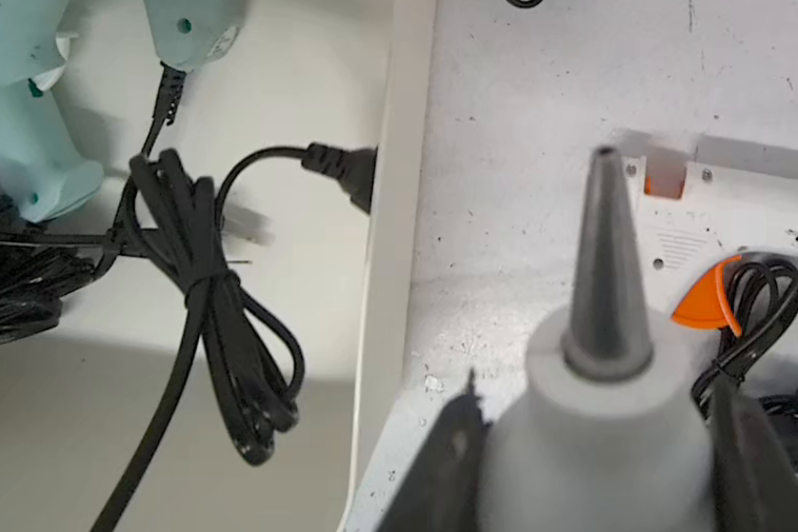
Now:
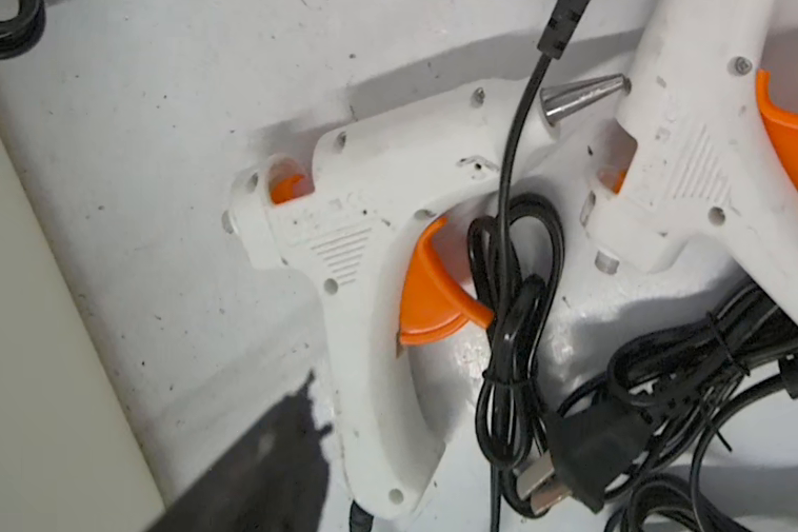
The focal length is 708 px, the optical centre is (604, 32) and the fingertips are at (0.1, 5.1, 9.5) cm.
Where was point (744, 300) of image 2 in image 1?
out of view
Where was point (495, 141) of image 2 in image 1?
out of view
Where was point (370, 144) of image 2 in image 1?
[731, 189]
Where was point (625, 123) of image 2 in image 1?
out of view
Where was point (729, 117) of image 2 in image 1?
out of view
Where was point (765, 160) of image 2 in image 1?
out of view
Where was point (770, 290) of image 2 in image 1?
out of view
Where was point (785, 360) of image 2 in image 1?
out of view
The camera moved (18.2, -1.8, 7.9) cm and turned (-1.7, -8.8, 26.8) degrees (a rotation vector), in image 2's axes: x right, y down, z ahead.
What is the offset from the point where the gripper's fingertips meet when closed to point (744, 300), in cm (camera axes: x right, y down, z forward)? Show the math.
Same point in image 1: out of view, so can't triangulate
Depth ~ 20.7 cm
Right of the camera ~ 4.1 cm
Down from the camera ~ 7.3 cm
Offset = (right, down, depth) - fingertips = (4.1, 7.3, 20.7) - (0.1, 5.1, 9.5) = (4.0, 2.2, 11.2) cm
Between the fingers? no
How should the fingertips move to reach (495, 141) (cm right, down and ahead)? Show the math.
Same point in image 1: out of view, so can't triangulate
Depth ~ 19.5 cm
Right of the camera ~ -3.0 cm
Down from the camera ~ 2.8 cm
Offset = (right, down, depth) - fingertips = (-3.0, 2.8, 19.5) - (0.1, 5.1, 9.5) = (-3.1, -2.3, 10.0) cm
Between the fingers? no
